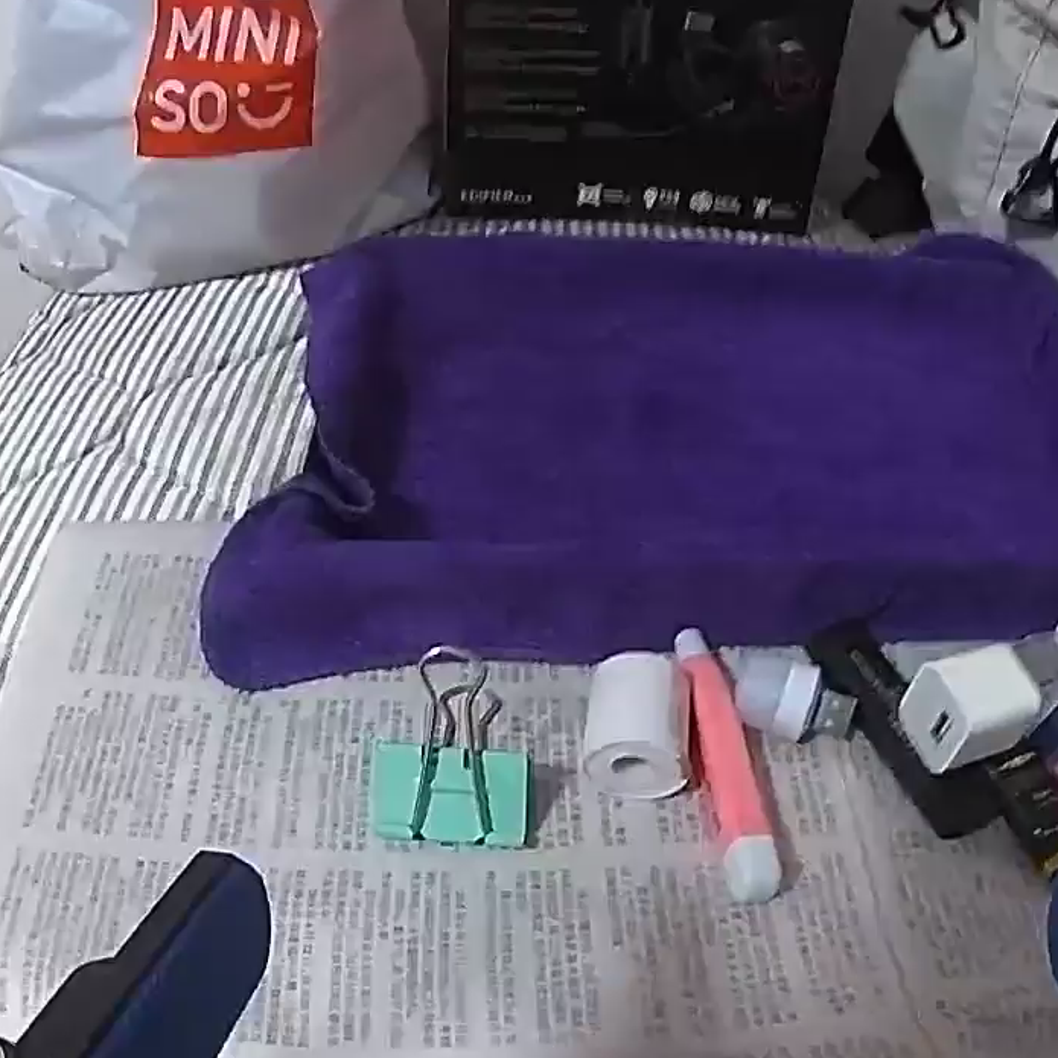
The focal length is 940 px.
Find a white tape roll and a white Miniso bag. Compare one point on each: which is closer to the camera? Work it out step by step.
White tape roll: pixel (637, 743), depth ≈ 24.2 cm
White Miniso bag: pixel (221, 96), depth ≈ 33.7 cm
Comparison: 24.2 < 33.7
Answer: white tape roll
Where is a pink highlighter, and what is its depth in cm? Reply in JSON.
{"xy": [754, 873], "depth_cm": 23.1}
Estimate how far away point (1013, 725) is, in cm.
25.0
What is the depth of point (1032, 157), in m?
0.404
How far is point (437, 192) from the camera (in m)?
0.482
